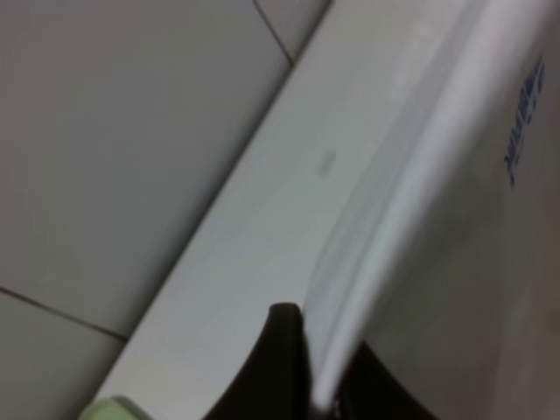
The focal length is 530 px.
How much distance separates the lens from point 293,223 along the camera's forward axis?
54.2cm

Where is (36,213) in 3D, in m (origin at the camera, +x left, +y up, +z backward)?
(0.205, 0.000, -0.441)

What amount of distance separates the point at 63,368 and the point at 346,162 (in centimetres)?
35.4

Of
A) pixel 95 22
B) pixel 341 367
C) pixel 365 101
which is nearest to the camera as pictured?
pixel 341 367

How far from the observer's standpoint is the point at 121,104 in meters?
0.466

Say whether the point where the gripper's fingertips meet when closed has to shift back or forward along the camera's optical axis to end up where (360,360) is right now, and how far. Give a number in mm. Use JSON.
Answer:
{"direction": "back", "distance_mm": 29}

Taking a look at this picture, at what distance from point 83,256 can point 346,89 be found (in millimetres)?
330

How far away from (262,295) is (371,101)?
9.41 inches

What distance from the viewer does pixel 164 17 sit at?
467 mm

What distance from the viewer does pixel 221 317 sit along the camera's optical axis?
1.731 ft

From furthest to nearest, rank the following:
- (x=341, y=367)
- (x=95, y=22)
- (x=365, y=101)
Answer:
1. (x=365, y=101)
2. (x=95, y=22)
3. (x=341, y=367)

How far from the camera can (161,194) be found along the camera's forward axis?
55.0cm

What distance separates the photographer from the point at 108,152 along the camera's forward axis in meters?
0.474

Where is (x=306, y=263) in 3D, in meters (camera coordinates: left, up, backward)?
(-0.021, -0.049, -0.511)

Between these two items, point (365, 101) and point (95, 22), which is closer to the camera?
point (95, 22)

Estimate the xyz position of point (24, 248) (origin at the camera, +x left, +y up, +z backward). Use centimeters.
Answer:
(21.6, -2.9, -44.6)

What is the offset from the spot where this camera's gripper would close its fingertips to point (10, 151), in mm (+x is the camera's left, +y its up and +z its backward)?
(209, 76, -278)

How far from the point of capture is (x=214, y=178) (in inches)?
24.29

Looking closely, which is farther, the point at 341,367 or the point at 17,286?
the point at 17,286

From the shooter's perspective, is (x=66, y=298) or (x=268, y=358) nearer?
(x=268, y=358)

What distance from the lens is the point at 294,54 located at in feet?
2.165

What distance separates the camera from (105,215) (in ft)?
1.641

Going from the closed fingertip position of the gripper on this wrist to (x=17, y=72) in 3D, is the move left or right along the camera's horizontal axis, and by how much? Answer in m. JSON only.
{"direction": "left", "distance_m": 0.195}

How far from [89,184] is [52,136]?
2.39 inches

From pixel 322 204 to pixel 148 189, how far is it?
17.5 centimetres

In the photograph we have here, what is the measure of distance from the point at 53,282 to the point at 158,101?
192mm

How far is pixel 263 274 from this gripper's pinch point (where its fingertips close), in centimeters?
40.6
